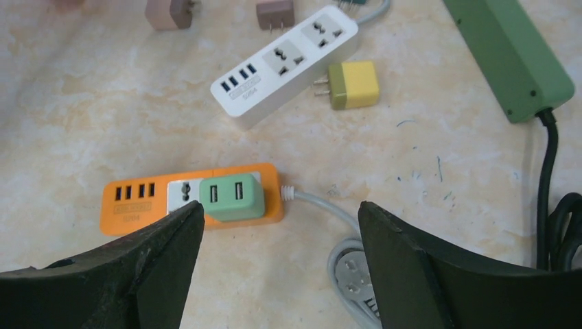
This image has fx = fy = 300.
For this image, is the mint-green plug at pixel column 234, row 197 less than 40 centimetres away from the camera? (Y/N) Y
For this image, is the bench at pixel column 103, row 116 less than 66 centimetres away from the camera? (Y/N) Y
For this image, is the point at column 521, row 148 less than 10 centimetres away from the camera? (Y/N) N
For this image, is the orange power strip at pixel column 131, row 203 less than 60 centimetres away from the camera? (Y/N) Y
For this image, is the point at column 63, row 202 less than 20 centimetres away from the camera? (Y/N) N
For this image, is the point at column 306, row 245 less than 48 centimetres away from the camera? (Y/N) Y
